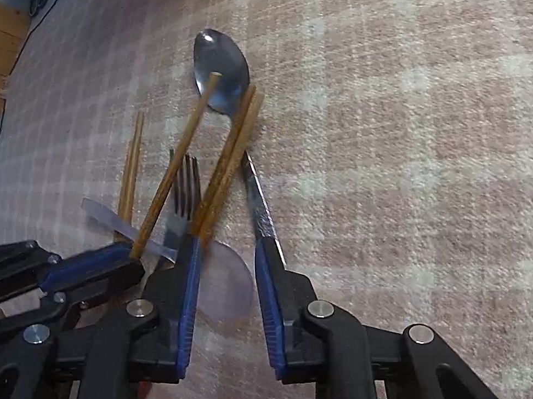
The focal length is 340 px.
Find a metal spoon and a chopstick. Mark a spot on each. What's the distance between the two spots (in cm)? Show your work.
Metal spoon: at (216, 52), depth: about 18.1 cm
Chopstick: at (197, 112), depth: about 19.3 cm
Gap in the image plane: about 3.4 cm
Depth gap = 19.3 - 18.1 = 1.2 cm
Distance = sqrt(gap in the image plane^2 + depth gap^2) = sqrt(3.4^2 + 1.2^2) = 3.6 cm
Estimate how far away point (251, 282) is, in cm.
15.0
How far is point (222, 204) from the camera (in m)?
0.17
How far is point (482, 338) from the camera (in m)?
0.08
